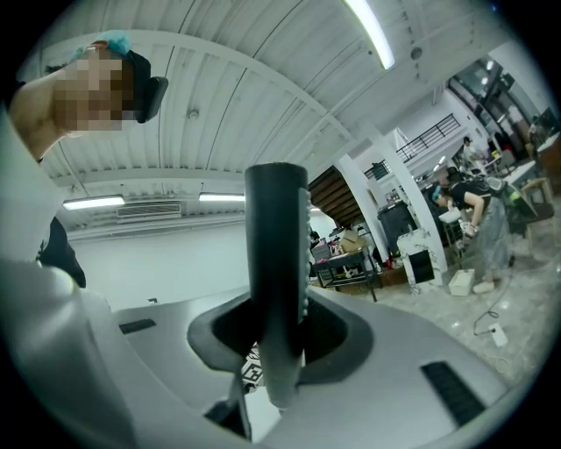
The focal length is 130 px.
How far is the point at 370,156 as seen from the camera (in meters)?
5.974

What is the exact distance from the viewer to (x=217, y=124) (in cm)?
126.9

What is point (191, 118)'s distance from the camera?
1032 millimetres

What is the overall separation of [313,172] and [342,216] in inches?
79.81

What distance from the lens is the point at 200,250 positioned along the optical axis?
2.739 m

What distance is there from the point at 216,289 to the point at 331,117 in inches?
150.96

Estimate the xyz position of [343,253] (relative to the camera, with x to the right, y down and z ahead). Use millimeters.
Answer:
(1162, 586, 2367)

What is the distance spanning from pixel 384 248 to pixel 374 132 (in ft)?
6.769

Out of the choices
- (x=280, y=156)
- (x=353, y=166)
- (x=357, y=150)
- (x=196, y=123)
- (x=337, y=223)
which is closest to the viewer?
(x=196, y=123)

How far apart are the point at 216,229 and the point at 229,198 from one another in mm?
1288

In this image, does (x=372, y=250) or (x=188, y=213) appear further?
(x=188, y=213)

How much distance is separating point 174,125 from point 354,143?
2750 mm

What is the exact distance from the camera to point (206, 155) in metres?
1.626

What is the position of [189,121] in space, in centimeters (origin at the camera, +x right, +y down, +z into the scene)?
(-103.4, -112.7, 107.5)

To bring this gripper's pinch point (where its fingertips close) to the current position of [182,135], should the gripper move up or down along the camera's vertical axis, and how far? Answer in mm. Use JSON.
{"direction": "up", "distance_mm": 1093}

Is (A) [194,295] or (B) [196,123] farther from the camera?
(A) [194,295]

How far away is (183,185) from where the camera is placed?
1941mm

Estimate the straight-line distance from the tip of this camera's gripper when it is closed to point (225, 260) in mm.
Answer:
3320

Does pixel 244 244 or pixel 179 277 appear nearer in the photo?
pixel 179 277

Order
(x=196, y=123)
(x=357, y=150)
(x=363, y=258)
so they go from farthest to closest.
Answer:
(x=357, y=150) > (x=363, y=258) > (x=196, y=123)

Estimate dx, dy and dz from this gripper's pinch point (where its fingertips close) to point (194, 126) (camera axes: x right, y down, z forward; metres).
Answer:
(-1.016, -1.163, 1.053)

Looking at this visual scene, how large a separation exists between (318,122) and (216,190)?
2179mm

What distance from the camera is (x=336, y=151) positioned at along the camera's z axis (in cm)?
223.1

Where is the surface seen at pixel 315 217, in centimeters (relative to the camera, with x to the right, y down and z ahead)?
(143.6, -19.8, 570.9)

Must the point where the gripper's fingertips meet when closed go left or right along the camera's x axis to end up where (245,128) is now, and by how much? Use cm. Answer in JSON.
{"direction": "left", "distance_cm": 47.1}

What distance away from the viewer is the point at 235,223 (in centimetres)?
349.2

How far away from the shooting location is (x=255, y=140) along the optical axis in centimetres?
172.3
